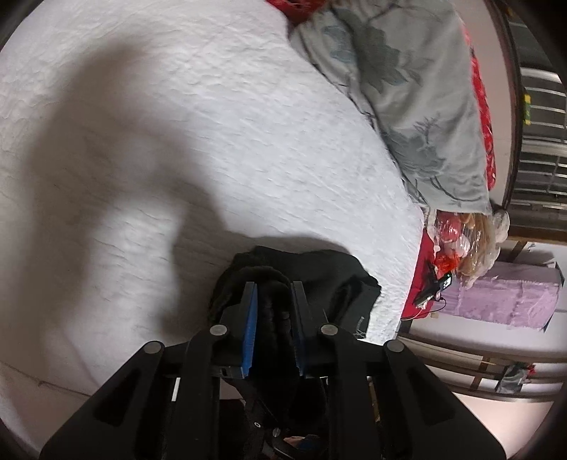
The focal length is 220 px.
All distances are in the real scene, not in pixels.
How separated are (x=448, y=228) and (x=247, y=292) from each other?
1149 millimetres

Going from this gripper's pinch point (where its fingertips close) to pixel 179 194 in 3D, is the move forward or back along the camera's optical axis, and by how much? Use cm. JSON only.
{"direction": "forward", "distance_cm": 3.3}

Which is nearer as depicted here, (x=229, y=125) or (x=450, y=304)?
(x=229, y=125)

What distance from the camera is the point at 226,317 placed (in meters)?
0.087

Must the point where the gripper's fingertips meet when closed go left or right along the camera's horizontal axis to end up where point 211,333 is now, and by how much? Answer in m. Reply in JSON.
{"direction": "left", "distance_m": 0.023}

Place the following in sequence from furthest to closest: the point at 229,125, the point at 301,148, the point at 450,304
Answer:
the point at 450,304 > the point at 301,148 > the point at 229,125

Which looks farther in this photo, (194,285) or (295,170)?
(295,170)

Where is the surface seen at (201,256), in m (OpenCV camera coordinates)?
(-0.062, 0.021, 0.180)

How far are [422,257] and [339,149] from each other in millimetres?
765

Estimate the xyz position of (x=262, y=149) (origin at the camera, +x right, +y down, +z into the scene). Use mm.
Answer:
(-12, -84, 211)

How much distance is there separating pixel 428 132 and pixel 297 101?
26.8 centimetres

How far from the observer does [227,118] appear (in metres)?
0.183

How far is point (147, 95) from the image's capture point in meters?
0.133

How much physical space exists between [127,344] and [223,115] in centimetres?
22.3

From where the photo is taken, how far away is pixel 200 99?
16.3 centimetres

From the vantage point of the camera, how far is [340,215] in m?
0.300

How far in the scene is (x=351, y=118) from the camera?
1.051 feet

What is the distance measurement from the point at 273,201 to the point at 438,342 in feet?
8.688

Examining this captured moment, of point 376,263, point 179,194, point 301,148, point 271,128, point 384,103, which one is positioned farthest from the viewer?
point 376,263

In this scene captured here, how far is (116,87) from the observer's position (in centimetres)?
11.3

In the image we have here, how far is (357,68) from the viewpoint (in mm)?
272

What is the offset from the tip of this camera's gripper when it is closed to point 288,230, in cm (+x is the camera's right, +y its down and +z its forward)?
(1.6, -3.6, 11.1)

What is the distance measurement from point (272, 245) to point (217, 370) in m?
0.172

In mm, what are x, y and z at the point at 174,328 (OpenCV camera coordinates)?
(-88, 86, 166)

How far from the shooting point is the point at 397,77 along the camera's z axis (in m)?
0.232

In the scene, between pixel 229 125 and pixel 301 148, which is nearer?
pixel 229 125

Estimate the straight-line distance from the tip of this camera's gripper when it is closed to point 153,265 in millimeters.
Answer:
98
